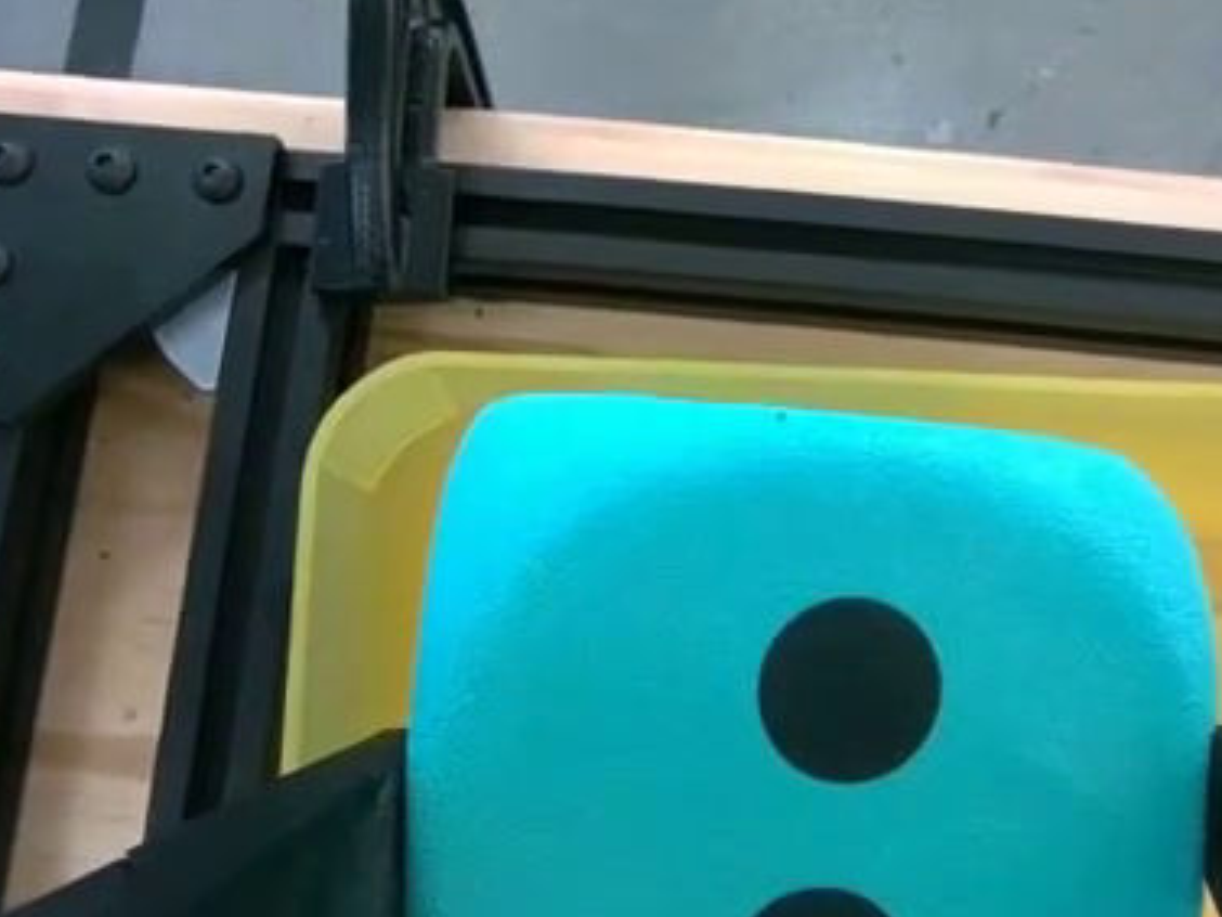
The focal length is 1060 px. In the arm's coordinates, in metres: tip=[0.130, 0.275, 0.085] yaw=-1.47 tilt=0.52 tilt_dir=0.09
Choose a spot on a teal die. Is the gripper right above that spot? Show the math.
Teal die: pixel (804, 814)
Where the gripper would land: (815, 765)
Error right in the image ≈ -0.001 m
Error up in the image ≈ -0.005 m
Image right, in the arm's axes = (cos(yaw), sin(yaw)) = (cos(-1.47), sin(-1.47)) = (0.101, -0.995)
Image up, in the arm's axes = (-sin(yaw), cos(yaw)) = (0.995, 0.101)
Move = error right × image right + error up × image up = -0.001 × (0.101, -0.995) + (-0.005) × (0.995, 0.101) = (-0.005, 0.000) m
Target = tip + move = (0.130, 0.275) + (-0.005, 0.000) = (0.125, 0.275) m
Distance to move = √((-0.005)² + 0.000²) = 0.005 m
Lined up (within 0.02 m)? 0.005 < 0.02, so yes
